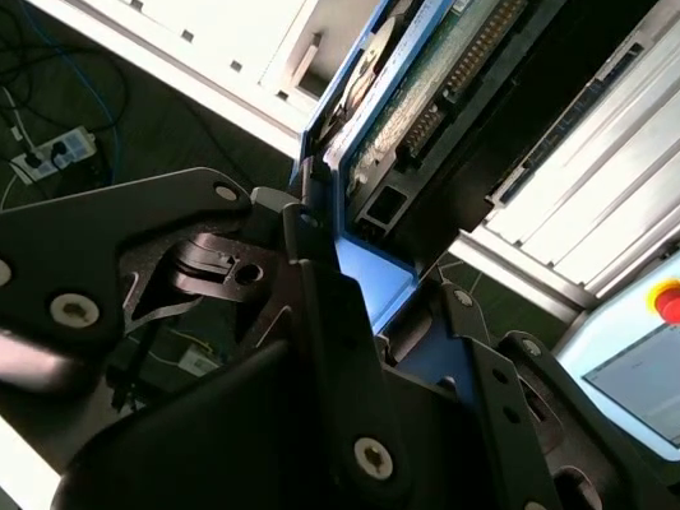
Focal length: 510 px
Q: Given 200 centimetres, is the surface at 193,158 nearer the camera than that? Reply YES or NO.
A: YES.
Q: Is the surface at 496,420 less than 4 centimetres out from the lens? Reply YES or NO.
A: NO.
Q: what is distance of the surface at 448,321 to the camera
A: 11.8 centimetres.
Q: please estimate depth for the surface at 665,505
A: 9.3 centimetres.
